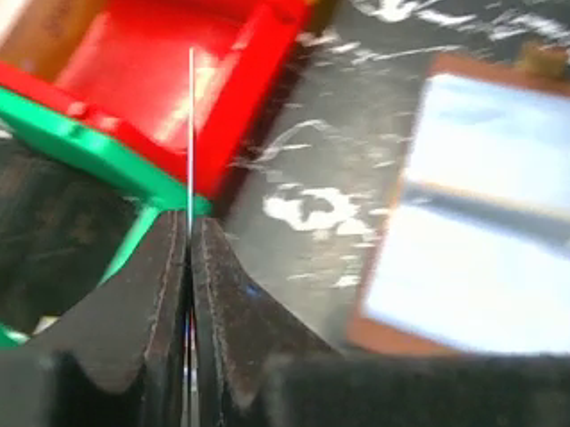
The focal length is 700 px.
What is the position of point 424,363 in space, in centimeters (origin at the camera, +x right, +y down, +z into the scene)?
(0.7, 0.7, 3.6)

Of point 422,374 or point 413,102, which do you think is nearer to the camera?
point 422,374

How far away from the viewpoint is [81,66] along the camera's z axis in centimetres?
41.3

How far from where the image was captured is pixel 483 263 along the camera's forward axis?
0.347 metres

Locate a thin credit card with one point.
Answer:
(192, 122)

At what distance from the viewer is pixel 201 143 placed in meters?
0.346

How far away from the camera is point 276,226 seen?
0.375 m

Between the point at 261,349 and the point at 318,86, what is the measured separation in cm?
32.4

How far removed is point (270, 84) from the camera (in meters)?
0.398

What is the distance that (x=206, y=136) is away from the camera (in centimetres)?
34.7

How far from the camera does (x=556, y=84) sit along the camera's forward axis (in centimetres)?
36.1

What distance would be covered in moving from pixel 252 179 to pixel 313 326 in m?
0.297

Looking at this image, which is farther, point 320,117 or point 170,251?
point 320,117

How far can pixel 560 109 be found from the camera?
0.357 meters

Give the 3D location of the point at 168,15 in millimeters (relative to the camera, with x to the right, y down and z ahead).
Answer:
(-71, -121, 415)

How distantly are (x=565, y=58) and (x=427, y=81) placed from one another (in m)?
0.070

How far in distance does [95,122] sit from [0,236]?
108 millimetres

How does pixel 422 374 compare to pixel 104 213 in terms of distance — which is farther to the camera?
pixel 104 213
